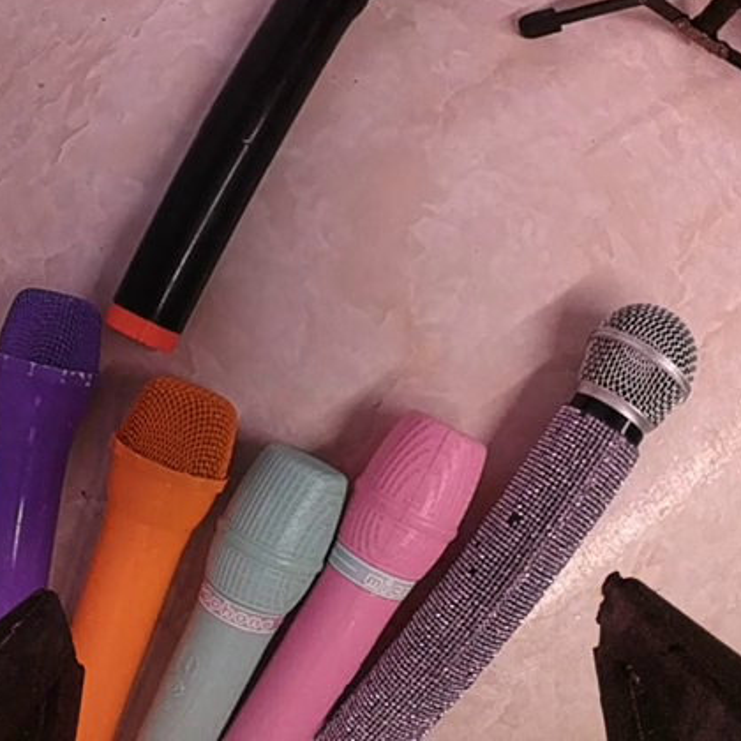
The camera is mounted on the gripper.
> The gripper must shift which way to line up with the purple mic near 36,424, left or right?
Left
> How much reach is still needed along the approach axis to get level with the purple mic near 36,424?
5 inches
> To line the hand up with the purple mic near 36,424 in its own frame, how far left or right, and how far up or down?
5 inches to the left and 2 inches down
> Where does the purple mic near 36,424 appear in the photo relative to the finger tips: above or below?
Above
